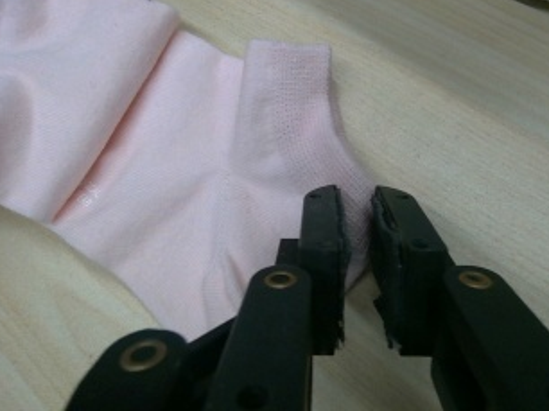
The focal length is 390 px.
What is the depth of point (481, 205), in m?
0.11
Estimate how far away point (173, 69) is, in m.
0.13
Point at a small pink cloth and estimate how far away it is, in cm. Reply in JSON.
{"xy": [156, 144], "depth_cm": 12.7}
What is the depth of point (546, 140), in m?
0.12
